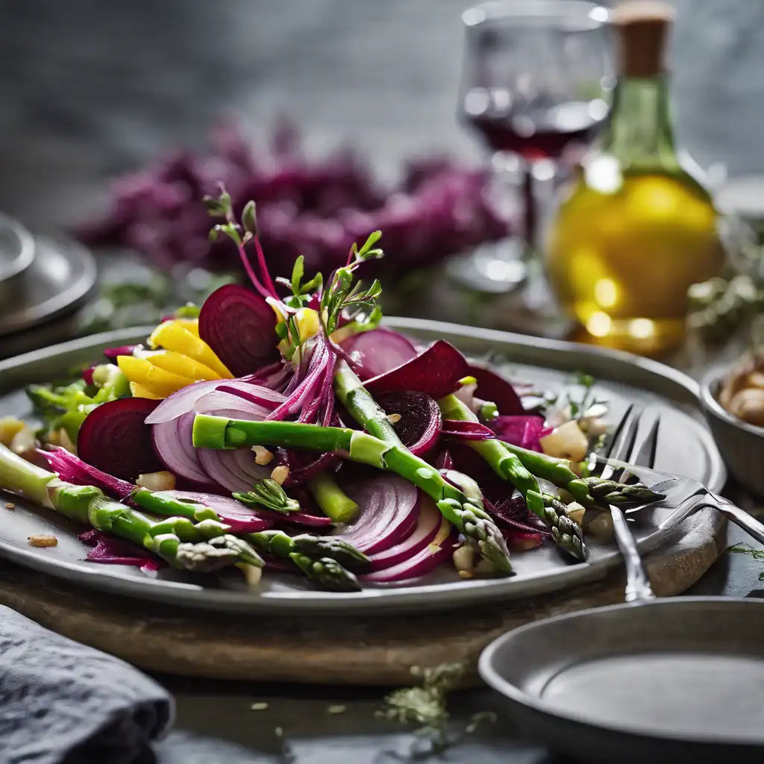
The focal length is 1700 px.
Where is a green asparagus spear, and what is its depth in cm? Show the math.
Location: (362, 455)
Edge pixels: (198, 414), (503, 538)
Apparent size = sqrt((503 - 198)^2 + (538 - 414)^2) = 329 px
Physical size: about 13.3 cm
Distance from the camera = focal length * physical size / apparent size = 1700 * 13.3 / 329 = 68.7 cm
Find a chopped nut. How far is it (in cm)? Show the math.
Location: (565, 442)
Edge pixels: (539, 442), (588, 442)
Apparent size = 588 - 539 = 49 px
Physical size: about 2.2 cm
Distance from the camera = focal length * physical size / apparent size = 1700 * 2.2 / 49 = 76.3 cm
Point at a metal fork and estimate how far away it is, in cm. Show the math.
Location: (616, 513)
Edge pixels: (629, 406), (632, 600)
Apparent size = sqrt((632 - 629)^2 + (600 - 406)^2) = 194 px
Physical size: about 8.3 cm
Distance from the camera = focal length * physical size / apparent size = 1700 * 8.3 / 194 = 72.7 cm
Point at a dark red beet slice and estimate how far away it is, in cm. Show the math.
Location: (424, 373)
Edge pixels: (366, 388), (466, 361)
Apparent size = sqrt((466 - 366)^2 + (388 - 361)^2) = 104 px
Physical size: about 4.5 cm
Distance from the camera = focal length * physical size / apparent size = 1700 * 4.5 / 104 = 73.6 cm
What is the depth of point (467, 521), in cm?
65.7
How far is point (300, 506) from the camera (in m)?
0.689
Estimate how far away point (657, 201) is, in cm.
99.4
